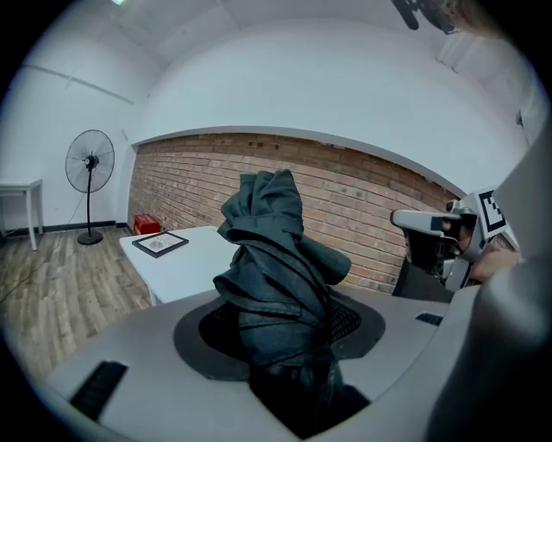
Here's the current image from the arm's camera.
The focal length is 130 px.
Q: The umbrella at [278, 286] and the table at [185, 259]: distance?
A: About 47.7 cm.
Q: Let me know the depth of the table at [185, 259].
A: About 40.6 cm.
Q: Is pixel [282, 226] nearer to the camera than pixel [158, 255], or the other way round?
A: Pixel [282, 226].
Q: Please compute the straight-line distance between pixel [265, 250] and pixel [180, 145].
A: About 147.6 cm.
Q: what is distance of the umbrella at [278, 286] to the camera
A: About 7.8 cm.
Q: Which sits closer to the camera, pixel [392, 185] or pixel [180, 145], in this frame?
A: Pixel [392, 185].
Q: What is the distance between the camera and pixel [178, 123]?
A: About 80.9 cm.
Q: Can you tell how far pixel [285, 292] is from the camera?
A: About 7.7 cm.
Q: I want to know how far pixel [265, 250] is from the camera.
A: About 8.6 cm.
